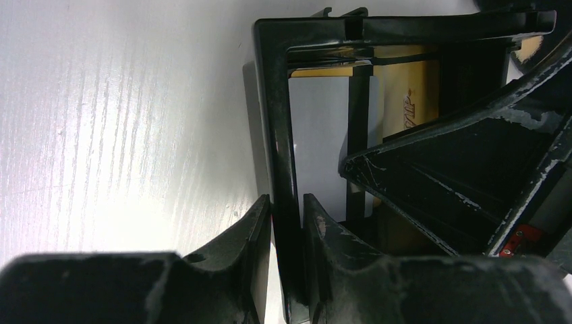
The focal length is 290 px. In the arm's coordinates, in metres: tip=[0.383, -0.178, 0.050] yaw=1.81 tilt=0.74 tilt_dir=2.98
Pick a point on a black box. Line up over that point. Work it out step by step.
Black box: pixel (274, 102)
Going straight down, the gripper lands at: (266, 179)
Offset right in the picture ≈ -0.015 m (measured in the arm's xy plane; from this camera angle, the point appears right of the landing spot)
Offset up in the picture ≈ 0.049 m
Picture right, in the arm's axes = (cos(yaw), sin(yaw)) = (cos(1.81), sin(1.81)) = (-0.237, 0.972)
Picture up, in the arm's axes = (-sin(yaw), cos(yaw)) = (-0.972, -0.237)
Move = offset right × picture right + offset up × picture up = -0.015 × (-0.237, 0.972) + 0.049 × (-0.972, -0.237) = (-0.044, -0.026) m
New position = tip + move = (0.383, -0.178) + (-0.044, -0.026) = (0.339, -0.204) m
Distance to move = √((-0.044)² + (-0.026)²) = 0.051 m
Already lined up (within 0.02 m)? 0.051 ≥ 0.02, so no
